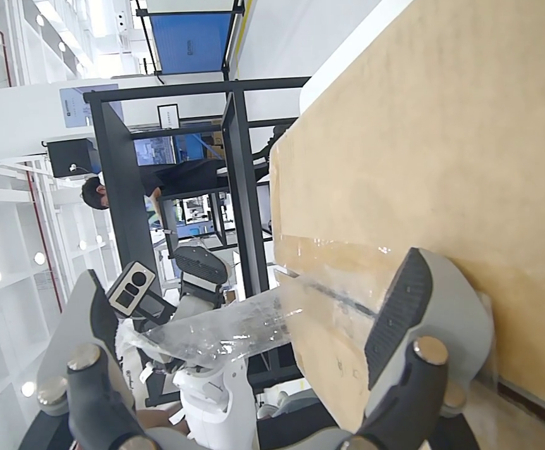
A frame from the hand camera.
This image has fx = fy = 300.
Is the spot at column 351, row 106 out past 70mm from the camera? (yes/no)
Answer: Yes.
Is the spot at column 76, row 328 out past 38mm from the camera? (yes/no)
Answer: Yes.
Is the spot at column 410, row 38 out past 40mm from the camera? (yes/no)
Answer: Yes.
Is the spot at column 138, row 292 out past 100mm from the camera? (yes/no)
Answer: Yes.
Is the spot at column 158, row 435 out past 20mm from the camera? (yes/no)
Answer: Yes.
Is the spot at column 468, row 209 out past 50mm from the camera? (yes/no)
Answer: Yes.
